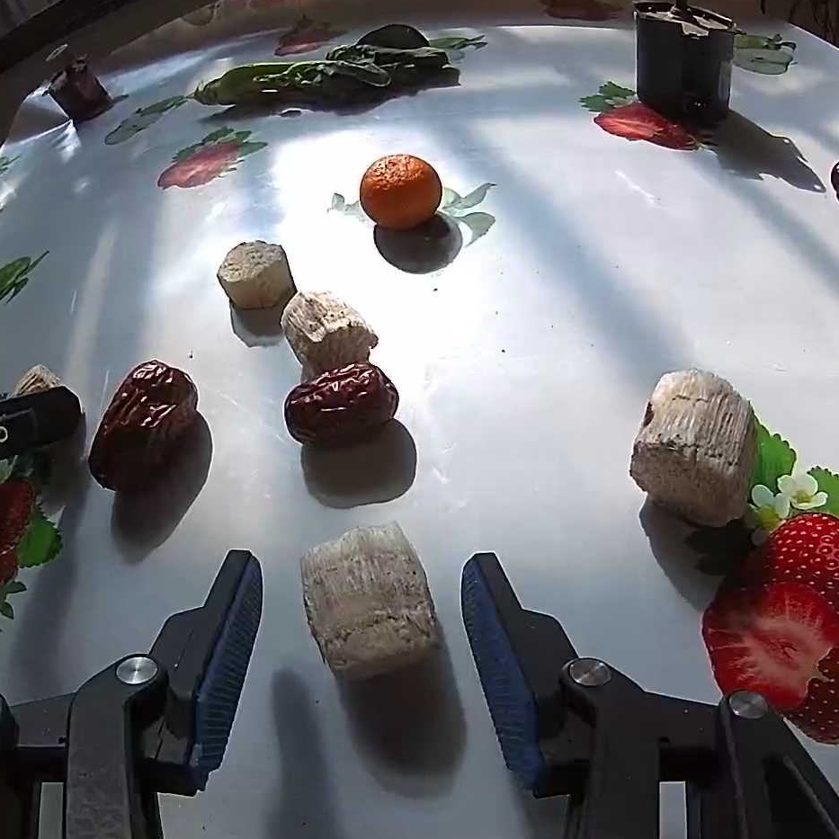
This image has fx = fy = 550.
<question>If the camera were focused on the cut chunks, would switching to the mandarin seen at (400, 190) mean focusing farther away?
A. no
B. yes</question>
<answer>B</answer>
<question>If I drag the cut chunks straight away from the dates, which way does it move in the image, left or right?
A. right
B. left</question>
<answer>A</answer>
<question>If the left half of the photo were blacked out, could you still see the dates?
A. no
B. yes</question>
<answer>A</answer>
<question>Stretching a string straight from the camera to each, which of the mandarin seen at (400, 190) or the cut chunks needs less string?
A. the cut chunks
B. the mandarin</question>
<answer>A</answer>
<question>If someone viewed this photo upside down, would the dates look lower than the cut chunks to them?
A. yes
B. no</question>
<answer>A</answer>
